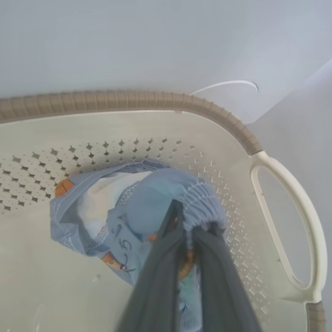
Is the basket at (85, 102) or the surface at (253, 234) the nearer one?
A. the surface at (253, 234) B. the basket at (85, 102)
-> B
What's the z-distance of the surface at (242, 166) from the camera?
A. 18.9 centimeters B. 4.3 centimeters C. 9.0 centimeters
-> A
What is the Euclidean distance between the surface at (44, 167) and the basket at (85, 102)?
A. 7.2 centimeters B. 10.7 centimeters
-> A
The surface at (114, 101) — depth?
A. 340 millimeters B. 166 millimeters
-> B
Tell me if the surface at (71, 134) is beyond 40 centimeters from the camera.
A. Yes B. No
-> B
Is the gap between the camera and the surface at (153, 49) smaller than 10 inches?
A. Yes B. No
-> A
